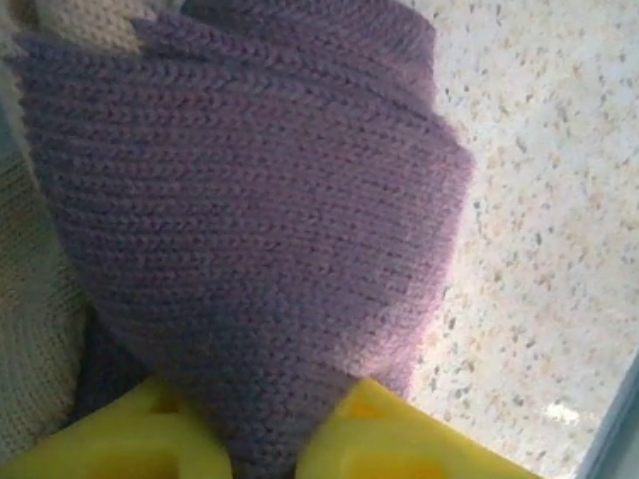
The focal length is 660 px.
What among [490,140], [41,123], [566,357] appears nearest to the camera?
[41,123]

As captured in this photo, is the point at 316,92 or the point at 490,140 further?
the point at 490,140

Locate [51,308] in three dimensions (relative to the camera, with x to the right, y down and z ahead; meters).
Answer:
(-0.040, 0.010, 0.097)

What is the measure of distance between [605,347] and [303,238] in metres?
0.204

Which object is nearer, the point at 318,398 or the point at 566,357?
the point at 318,398

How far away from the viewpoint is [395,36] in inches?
3.18

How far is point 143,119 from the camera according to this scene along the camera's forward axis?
0.216ft

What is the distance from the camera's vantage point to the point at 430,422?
78 millimetres

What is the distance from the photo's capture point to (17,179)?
3.87 inches

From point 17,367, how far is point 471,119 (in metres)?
0.134

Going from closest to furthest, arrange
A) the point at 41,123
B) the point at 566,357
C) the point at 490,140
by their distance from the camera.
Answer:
the point at 41,123
the point at 490,140
the point at 566,357

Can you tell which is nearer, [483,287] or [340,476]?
[340,476]

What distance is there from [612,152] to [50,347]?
209mm

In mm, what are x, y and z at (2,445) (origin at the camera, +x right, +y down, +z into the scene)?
(-46, 30, 94)

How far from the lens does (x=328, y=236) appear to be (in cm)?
7.5

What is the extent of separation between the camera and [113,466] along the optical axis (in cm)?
6.9

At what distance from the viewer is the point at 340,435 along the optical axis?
75 millimetres

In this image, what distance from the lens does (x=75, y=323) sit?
9.6 centimetres

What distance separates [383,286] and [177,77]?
34 millimetres

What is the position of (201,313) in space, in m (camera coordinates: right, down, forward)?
(-0.013, 0.008, 0.072)

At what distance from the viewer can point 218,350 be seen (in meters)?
0.072

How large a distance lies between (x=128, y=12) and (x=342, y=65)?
0.081 feet

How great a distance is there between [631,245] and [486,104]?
0.337ft
